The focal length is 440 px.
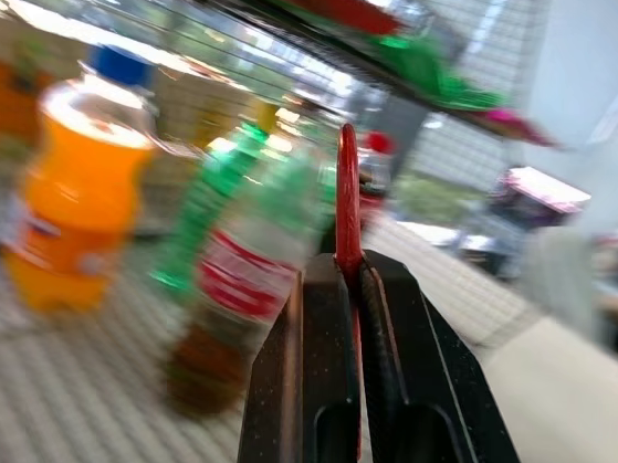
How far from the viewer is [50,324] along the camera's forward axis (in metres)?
0.251

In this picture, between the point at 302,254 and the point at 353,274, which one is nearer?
the point at 353,274

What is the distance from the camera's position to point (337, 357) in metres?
0.063

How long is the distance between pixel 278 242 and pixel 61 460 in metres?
0.137

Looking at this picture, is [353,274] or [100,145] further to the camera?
[100,145]

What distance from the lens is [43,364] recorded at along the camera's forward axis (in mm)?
227

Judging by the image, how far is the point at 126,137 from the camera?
239 millimetres

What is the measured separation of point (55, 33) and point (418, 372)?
0.397m

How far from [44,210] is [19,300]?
6.1cm

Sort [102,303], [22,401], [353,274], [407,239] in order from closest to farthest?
[353,274] → [22,401] → [102,303] → [407,239]

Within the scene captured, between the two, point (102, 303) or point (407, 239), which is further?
point (407, 239)

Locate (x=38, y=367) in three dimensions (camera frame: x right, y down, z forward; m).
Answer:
(-0.141, 0.071, 0.223)

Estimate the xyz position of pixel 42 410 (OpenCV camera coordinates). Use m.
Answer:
(-0.127, 0.086, 0.204)

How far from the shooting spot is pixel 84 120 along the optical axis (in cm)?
22.7

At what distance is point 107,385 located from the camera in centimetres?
23.2

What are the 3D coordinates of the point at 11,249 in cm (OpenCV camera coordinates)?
(-17.8, 1.1, 25.7)

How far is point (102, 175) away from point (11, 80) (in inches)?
7.10

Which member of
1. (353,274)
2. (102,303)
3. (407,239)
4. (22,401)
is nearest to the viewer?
(353,274)

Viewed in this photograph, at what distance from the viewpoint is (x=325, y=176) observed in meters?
0.219

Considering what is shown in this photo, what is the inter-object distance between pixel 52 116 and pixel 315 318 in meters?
0.217

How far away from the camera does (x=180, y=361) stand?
25.5 cm

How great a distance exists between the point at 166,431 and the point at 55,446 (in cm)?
5.1

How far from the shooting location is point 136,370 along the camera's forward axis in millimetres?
248
